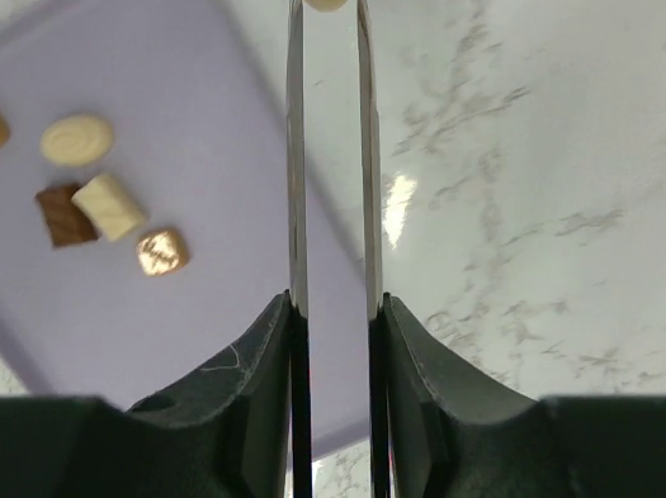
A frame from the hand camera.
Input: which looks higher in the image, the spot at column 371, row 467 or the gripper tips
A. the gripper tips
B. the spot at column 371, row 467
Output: A.
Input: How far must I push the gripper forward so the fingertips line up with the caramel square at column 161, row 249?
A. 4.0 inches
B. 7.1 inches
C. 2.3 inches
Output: A.
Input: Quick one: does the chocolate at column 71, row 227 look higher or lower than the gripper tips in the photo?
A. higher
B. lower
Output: A.
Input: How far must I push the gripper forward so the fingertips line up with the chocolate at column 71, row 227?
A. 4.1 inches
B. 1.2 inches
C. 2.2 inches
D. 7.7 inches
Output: A.
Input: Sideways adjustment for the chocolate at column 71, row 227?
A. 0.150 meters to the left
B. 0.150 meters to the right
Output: A.
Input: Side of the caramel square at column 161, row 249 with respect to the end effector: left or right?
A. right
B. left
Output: B.
